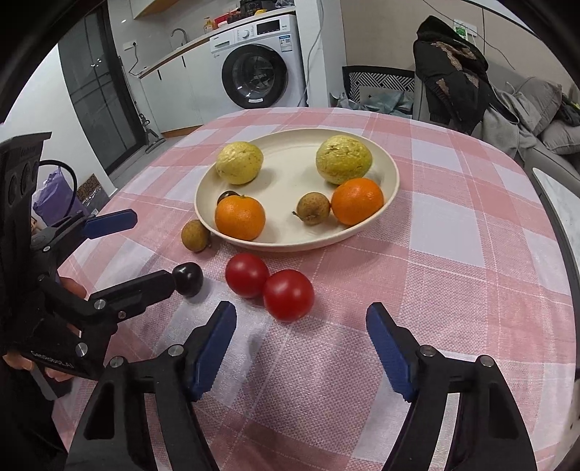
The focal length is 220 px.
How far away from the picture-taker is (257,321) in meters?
0.140

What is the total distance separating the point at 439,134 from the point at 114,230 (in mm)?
472

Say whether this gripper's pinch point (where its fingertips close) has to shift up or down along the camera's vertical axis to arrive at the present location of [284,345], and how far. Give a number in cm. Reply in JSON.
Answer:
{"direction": "down", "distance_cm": 2.2}

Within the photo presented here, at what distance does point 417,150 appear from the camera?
0.254 metres

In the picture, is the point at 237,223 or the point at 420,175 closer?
the point at 237,223

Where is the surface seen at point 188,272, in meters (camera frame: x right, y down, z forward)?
(-0.083, 0.017, 0.149)

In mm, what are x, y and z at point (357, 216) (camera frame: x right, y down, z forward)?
(41, -24, 154)

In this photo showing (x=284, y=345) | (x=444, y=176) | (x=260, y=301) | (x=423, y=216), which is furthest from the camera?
(x=444, y=176)

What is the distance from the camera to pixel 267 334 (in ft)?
0.439

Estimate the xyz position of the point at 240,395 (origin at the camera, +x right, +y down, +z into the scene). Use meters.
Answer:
(-0.036, 0.087, 0.110)

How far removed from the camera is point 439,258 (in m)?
0.150

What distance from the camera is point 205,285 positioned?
0.534ft

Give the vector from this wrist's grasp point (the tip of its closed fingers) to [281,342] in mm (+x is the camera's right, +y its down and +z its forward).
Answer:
(-13, 21, 0)

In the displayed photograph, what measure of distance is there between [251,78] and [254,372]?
1692mm

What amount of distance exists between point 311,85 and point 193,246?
4.313ft

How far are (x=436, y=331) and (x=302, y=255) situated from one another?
0.112 metres

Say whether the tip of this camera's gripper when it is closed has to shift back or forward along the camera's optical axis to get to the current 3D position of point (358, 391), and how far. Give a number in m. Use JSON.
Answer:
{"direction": "back", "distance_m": 0.024}

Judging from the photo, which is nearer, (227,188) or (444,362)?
(444,362)

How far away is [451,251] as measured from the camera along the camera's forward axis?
0.152 meters

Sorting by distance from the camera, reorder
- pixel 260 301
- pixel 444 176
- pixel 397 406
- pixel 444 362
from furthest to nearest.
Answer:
pixel 444 176 > pixel 260 301 > pixel 397 406 > pixel 444 362

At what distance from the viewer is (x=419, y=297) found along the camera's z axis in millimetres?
134

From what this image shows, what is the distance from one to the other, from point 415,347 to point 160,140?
2.650m

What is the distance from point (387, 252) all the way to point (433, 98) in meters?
0.898

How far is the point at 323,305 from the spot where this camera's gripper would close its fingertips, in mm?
19

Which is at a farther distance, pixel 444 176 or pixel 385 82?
pixel 385 82

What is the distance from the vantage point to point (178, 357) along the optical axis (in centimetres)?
6.6

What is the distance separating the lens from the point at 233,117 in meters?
0.437
